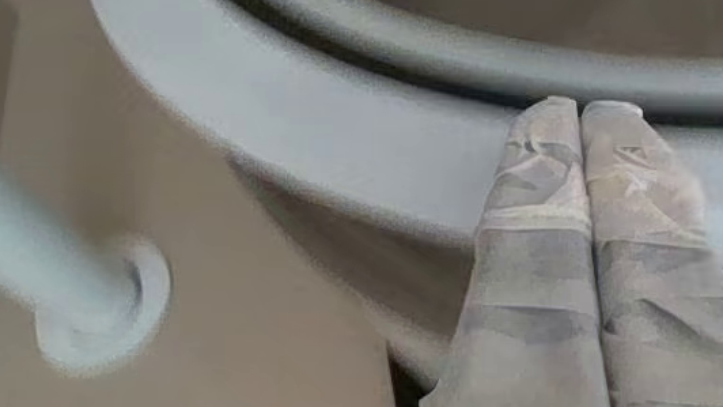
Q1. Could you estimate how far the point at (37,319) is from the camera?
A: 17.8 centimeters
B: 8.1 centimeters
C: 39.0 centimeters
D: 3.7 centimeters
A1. C: 39.0 centimeters

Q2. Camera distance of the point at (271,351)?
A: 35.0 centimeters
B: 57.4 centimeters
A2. A: 35.0 centimeters

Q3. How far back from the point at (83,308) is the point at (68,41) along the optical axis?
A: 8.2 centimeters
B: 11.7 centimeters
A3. B: 11.7 centimeters

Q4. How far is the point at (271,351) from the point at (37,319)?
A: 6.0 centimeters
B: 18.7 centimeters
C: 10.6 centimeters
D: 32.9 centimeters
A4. C: 10.6 centimeters

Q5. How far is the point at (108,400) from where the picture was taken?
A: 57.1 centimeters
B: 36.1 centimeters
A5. B: 36.1 centimeters

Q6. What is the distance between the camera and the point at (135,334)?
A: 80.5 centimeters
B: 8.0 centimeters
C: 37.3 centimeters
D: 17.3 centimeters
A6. C: 37.3 centimeters

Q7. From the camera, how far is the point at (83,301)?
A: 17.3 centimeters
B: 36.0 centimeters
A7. B: 36.0 centimeters

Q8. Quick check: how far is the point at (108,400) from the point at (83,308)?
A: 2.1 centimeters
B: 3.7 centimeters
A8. B: 3.7 centimeters

